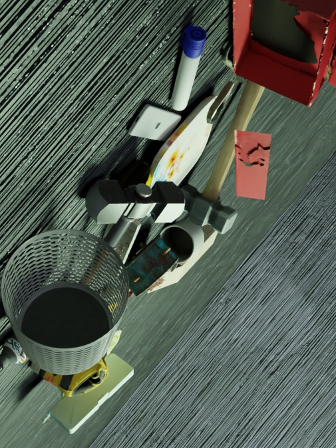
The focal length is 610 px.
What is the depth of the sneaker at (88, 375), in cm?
119.5
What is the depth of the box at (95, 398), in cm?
129.4
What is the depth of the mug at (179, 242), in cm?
131.8
